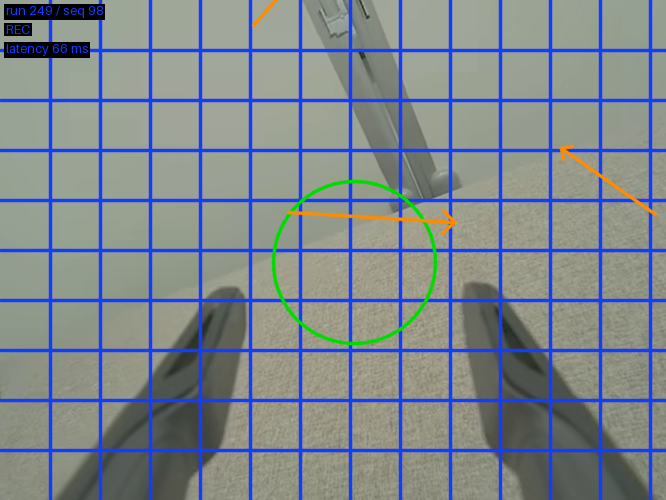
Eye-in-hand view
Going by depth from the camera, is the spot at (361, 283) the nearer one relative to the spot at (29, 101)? yes
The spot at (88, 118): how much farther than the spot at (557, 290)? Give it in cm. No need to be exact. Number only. 46
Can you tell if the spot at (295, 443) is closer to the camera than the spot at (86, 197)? yes
